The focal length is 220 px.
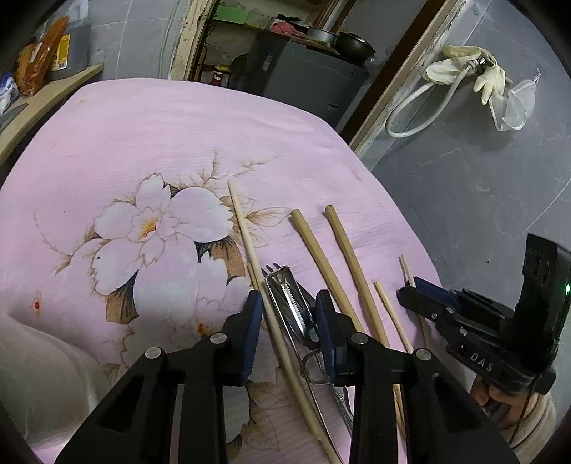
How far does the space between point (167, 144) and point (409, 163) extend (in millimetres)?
842

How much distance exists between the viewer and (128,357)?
0.250ft

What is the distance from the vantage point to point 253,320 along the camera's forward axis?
93 millimetres

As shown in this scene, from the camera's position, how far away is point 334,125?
1113 mm

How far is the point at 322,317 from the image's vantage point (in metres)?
0.098

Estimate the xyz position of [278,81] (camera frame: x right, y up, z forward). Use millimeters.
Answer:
(-37, 716, 795)

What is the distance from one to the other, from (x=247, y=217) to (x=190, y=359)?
4.49 inches

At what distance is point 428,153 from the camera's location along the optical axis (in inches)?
25.22

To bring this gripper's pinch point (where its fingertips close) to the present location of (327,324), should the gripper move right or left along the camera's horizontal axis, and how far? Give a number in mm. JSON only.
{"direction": "right", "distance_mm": 18}

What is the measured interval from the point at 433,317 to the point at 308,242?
0.119 metres

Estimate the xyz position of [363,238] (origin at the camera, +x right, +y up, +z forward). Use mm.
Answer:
(71, 2, 195)

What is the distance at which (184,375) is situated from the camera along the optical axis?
6.1 centimetres

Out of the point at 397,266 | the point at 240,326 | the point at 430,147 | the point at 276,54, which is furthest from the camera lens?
the point at 276,54

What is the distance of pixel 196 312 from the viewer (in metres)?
0.106

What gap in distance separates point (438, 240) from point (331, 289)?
0.701 meters

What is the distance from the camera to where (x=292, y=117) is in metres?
0.307

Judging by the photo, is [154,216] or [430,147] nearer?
[154,216]

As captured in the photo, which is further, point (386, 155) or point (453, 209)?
point (386, 155)

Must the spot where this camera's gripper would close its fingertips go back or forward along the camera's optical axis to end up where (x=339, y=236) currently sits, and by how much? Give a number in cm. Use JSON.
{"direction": "forward", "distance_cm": 4.7}

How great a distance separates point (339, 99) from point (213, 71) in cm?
94.6

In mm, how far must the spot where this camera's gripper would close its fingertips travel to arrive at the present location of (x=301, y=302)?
11

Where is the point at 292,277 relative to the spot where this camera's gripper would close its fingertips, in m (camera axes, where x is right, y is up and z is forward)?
(0.004, 0.010, 0.015)

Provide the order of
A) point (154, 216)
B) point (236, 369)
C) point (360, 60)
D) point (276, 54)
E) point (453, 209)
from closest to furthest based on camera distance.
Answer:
point (236, 369)
point (154, 216)
point (453, 209)
point (276, 54)
point (360, 60)

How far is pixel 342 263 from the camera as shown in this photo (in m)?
0.169

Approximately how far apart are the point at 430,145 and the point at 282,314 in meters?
0.833

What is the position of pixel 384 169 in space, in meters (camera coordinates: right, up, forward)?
(0.423, 0.311, 0.843)

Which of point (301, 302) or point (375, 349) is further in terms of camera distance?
point (301, 302)
